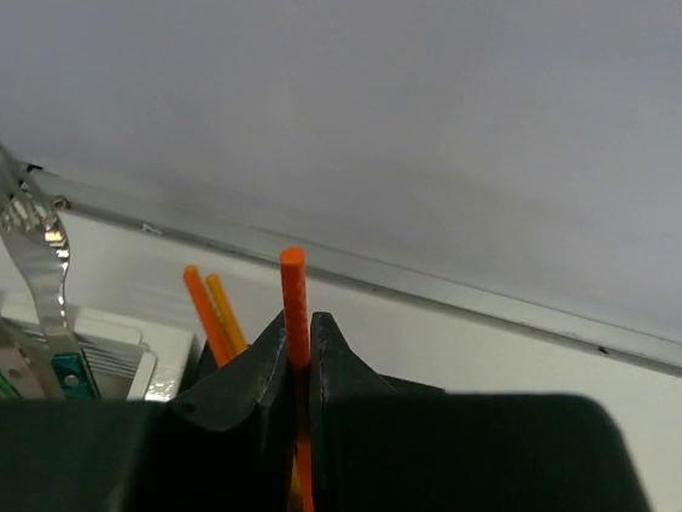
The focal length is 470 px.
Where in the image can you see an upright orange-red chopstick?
[292,288]

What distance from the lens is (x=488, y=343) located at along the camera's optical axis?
1.177 feet

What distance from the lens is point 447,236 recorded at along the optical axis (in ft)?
1.114

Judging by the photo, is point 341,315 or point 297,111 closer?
point 297,111

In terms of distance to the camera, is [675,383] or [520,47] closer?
[520,47]

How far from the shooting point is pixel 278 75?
0.826ft

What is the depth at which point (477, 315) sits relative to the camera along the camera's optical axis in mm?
370

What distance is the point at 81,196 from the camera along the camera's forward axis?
37.7cm

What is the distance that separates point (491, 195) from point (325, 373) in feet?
0.771

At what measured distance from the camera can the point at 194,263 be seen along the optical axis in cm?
35.4

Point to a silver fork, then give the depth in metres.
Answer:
(35,234), 0.172 metres

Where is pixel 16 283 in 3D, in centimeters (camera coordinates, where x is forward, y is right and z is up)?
(32.6, -23.2, -1.9)

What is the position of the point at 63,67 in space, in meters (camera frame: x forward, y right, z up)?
(0.278, -0.167, 0.114)

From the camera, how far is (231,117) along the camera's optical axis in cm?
28.5

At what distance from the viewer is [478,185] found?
290mm

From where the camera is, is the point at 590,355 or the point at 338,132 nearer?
the point at 338,132

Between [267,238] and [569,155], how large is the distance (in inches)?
8.82

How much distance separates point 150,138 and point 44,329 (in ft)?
0.559

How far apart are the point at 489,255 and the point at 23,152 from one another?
37.1cm

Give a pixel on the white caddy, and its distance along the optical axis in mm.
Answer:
(116, 353), 196 mm
